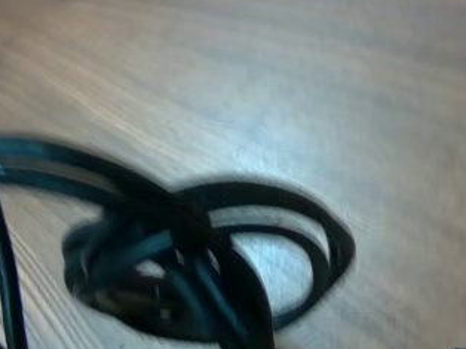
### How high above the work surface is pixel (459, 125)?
0 mm

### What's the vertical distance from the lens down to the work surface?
259 mm

